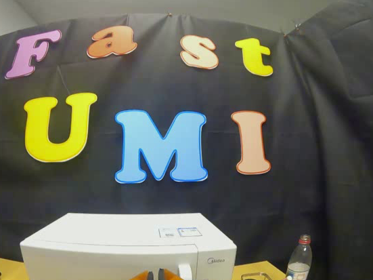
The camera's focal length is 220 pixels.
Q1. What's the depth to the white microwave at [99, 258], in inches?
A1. 11.2 in

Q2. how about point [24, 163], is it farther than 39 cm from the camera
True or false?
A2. true

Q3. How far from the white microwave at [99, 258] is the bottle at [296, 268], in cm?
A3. 43.2 cm

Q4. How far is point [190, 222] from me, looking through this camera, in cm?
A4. 48.2 cm

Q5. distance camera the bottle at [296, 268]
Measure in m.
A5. 0.383 m

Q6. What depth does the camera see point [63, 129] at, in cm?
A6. 75.4 cm

